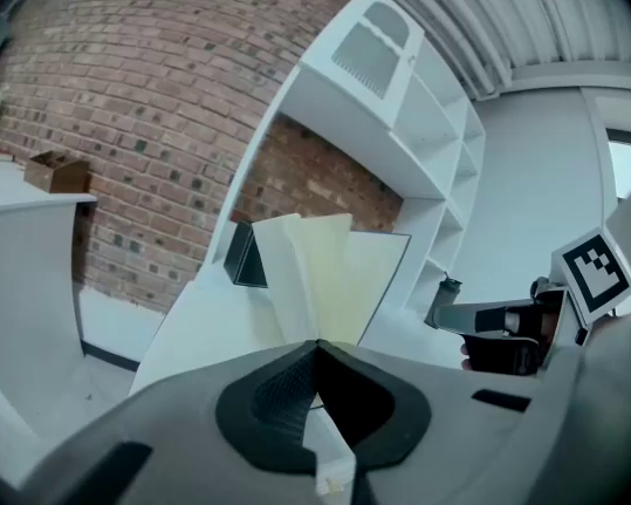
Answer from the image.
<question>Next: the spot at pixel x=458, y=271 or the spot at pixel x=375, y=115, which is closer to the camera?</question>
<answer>the spot at pixel x=375, y=115</answer>
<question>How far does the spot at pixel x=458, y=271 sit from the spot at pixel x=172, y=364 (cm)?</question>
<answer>Straight line: 127.4cm.</answer>
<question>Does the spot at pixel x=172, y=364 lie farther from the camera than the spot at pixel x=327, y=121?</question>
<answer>No.</answer>
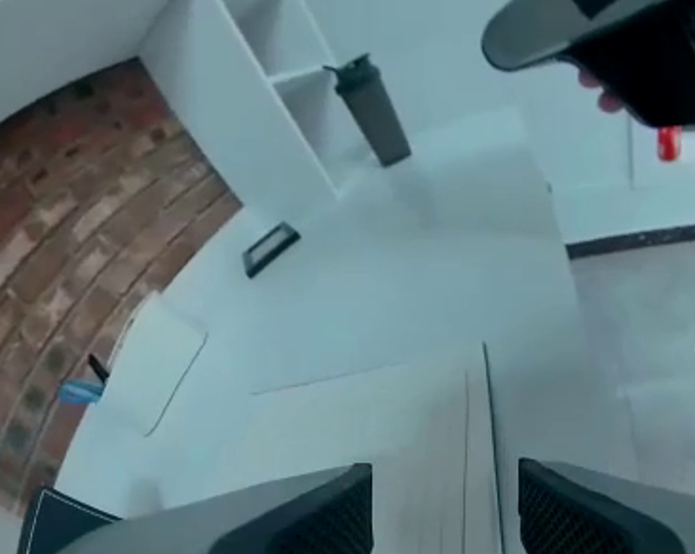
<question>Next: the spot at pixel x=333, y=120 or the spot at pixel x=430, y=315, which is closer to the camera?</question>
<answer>the spot at pixel x=430, y=315</answer>
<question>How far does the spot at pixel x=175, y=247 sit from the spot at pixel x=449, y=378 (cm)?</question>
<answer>Straight line: 62.7cm.</answer>
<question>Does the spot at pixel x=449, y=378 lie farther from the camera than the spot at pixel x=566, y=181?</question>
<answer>No.</answer>
